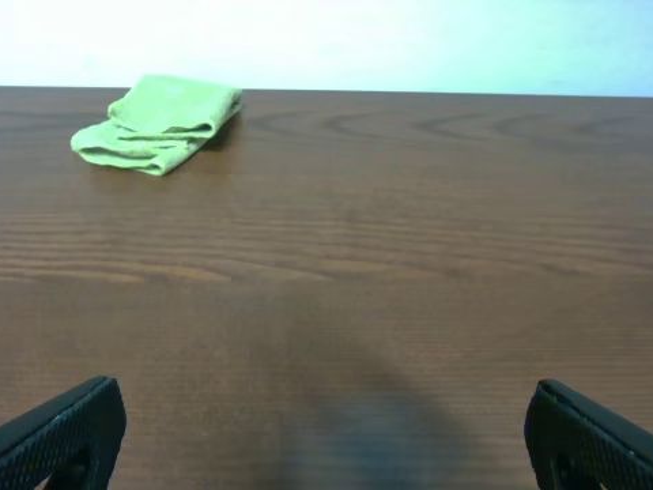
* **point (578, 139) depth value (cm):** 53
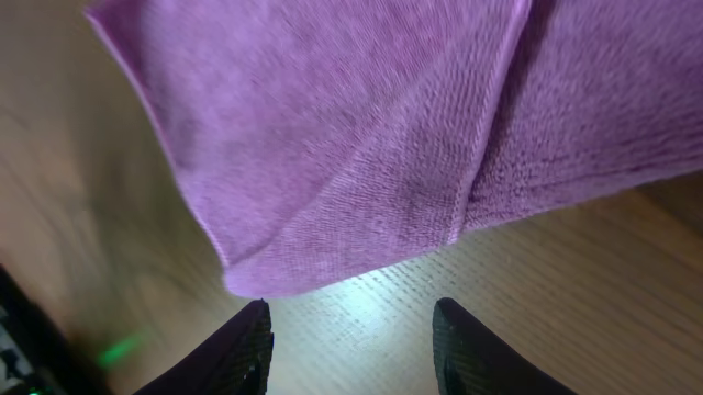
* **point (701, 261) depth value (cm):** 12
